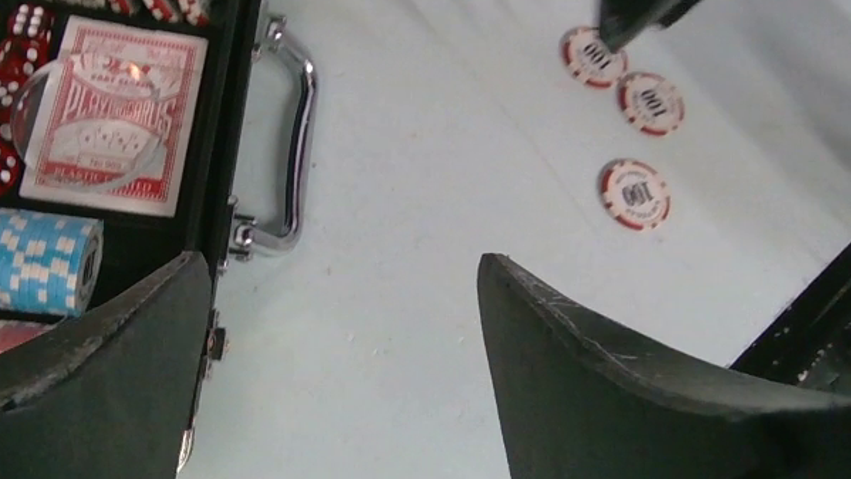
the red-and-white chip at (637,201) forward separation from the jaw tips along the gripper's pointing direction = 12.9 cm
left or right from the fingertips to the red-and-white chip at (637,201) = Right
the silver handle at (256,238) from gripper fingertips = 12.3 cm
